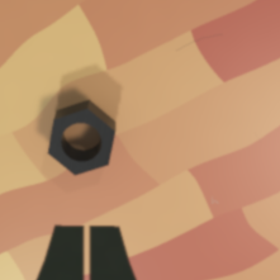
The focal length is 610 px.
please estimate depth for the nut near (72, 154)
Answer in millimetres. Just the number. 256
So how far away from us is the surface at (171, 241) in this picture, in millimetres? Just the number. 279
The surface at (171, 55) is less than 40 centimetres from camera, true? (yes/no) yes
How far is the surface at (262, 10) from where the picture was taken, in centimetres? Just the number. 24.6
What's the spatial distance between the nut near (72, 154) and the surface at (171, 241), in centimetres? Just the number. 6.2
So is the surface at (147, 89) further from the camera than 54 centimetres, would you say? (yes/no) no
